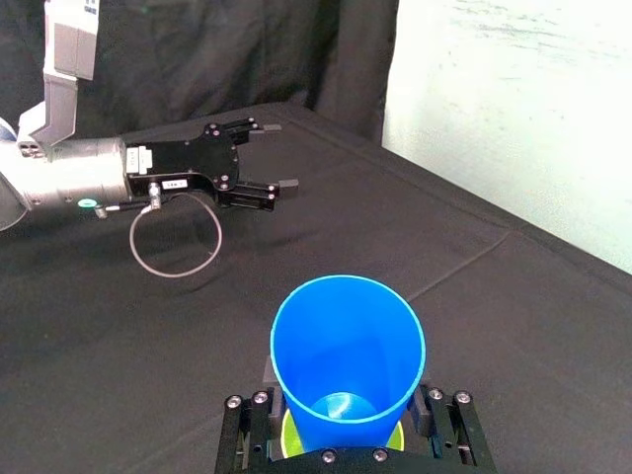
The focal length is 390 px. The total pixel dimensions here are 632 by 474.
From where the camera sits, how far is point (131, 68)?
68.5cm

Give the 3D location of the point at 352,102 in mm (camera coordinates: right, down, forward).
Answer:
(72, -314, 864)

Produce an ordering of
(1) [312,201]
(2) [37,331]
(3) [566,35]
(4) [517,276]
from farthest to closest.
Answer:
(3) [566,35]
(1) [312,201]
(4) [517,276]
(2) [37,331]

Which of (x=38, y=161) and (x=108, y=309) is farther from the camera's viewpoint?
(x=108, y=309)

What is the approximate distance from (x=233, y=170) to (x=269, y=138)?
36.7 centimetres

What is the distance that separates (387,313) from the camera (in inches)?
6.77

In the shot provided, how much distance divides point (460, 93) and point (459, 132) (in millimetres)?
83

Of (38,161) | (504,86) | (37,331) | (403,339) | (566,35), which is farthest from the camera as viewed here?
(504,86)

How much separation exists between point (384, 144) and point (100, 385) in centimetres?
92.2

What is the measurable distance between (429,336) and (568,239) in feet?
1.757

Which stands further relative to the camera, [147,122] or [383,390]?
[147,122]

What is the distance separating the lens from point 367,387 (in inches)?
7.87

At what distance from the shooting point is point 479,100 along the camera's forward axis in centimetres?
78.2

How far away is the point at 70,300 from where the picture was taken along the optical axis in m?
0.387

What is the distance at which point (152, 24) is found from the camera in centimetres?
66.4

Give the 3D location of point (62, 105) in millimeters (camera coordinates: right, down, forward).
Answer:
(-178, -96, 267)

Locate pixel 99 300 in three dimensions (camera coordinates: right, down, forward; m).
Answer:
(-0.221, 0.058, 0.387)

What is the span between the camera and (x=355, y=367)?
19.7cm

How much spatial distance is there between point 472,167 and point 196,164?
68.1 cm

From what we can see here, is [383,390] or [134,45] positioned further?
[134,45]

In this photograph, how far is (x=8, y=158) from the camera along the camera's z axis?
298mm

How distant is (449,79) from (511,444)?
0.750 m

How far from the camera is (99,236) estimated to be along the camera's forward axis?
47.0cm
